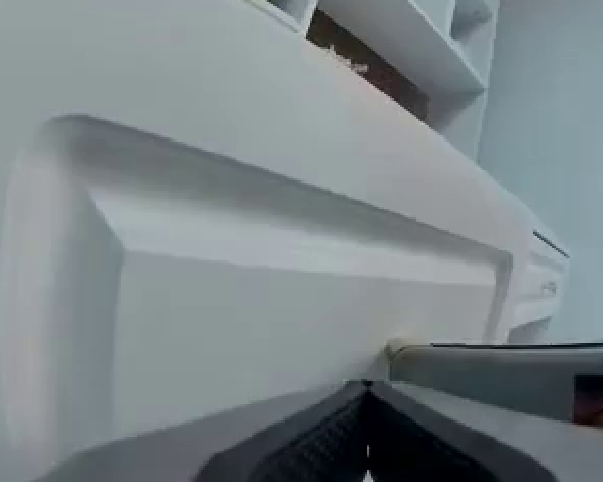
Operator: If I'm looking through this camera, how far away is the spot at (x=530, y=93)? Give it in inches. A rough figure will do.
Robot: In camera coordinates, the spot at (x=530, y=93) has a depth of 39 inches.
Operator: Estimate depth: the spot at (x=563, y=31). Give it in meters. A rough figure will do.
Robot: The estimated depth of the spot at (x=563, y=31) from the camera is 0.87 meters.
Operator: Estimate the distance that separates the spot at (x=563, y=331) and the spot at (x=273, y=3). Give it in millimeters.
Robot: The real-world distance between the spot at (x=563, y=331) and the spot at (x=273, y=3) is approximately 1322 millimeters.
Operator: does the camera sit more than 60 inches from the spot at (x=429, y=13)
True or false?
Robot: False
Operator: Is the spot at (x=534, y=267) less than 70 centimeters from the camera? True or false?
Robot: True
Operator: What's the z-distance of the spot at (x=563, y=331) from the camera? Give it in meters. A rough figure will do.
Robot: The range from the camera to the spot at (x=563, y=331) is 0.82 meters.
